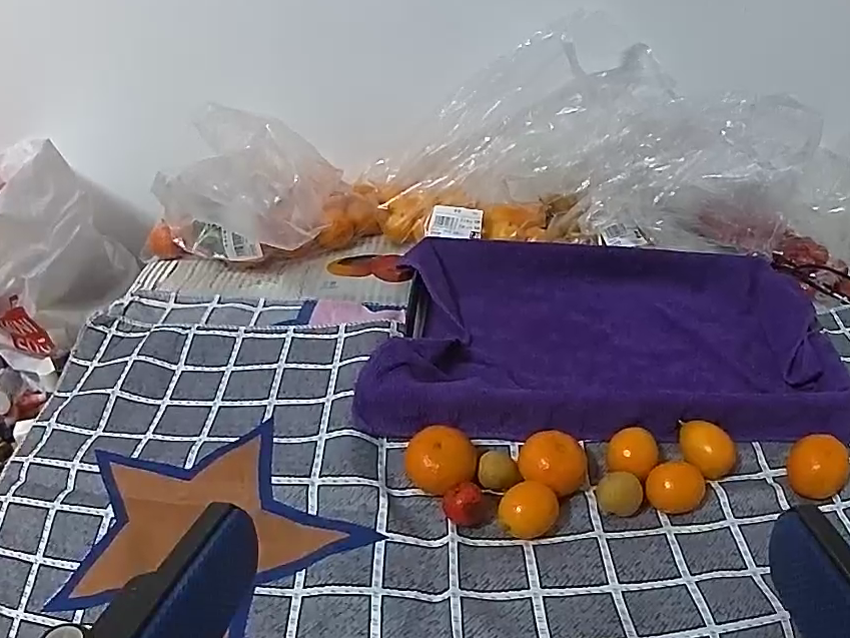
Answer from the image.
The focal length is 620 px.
The depth of the purple towel is 482 millimeters.
The real width of the big orange at 439,458 is roughly 40 millimeters.
The distance from the red fruit at 462,503 to the purple towel at 539,336 is 187 millimeters.
